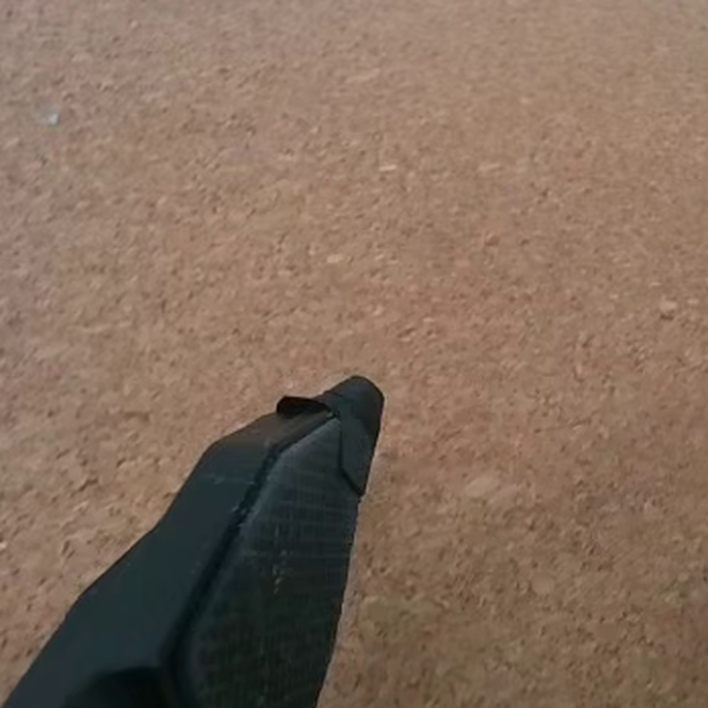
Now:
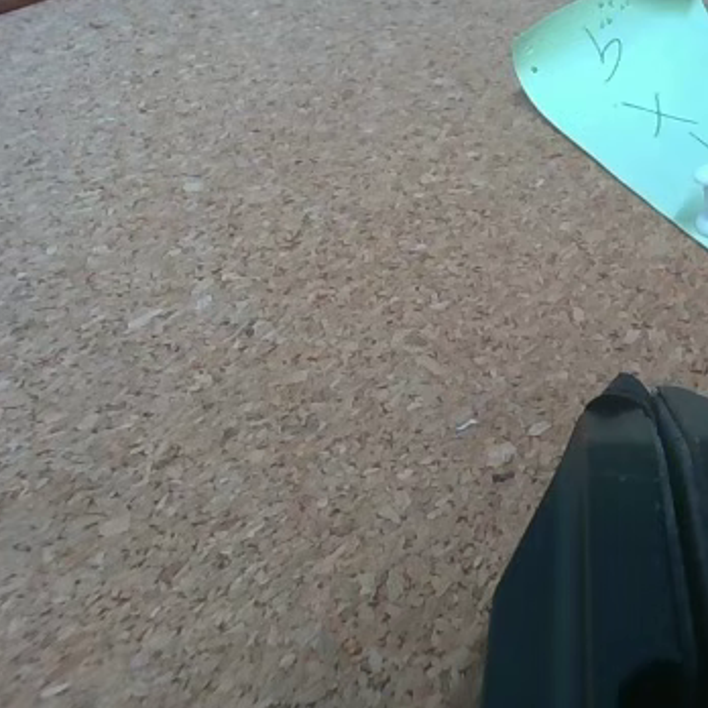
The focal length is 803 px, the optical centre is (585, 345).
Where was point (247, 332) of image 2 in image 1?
[543, 194]
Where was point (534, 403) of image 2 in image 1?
[694, 288]
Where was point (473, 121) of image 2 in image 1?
[706, 118]
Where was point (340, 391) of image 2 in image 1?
[589, 243]
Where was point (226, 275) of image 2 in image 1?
[537, 159]
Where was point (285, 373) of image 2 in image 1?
[561, 223]
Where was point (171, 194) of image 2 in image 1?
[512, 101]
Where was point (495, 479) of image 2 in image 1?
[662, 316]
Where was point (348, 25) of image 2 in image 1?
[641, 26]
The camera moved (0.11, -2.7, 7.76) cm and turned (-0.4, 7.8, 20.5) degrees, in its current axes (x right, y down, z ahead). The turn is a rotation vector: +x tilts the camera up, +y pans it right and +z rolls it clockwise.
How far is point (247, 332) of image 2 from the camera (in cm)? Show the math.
Same point in image 1: (543, 194)
Lens distortion: small
With the camera's turn undone = (543, 194) rotated by (0.4, -7.8, -20.5) degrees = (381, 230)
Disparity in x = 381 - 247 = 134 px
Pixels from centre = 381 - 585 = -204 px
Depth = (focal length * move right - pixels from centre * move ahead) / disparity = (803 * 0.11 - (-204) * 7.76) / 134 = (88.33 - (-1583.04)) / 134 = 1671.37 / 134 = 12.5 cm
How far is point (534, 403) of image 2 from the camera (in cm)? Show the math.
Same point in image 1: (694, 288)
Lens distortion: small
With the camera's turn undone = (694, 288) rotated by (0.4, -7.8, -20.5) degrees = (559, 268)
Disparity in y = 268 - 403 = -135 px
Pixels from centre = 268 - 345 = -77 px
Depth = (focal length * move down - pixels from centre * move ahead) / disparity = (803 * (-2.7) - (-77) * 7.76) / (-135) = (-2168.1 - (-597.52)) / (-135) = -1570.58 / (-135) = 11.6 cm
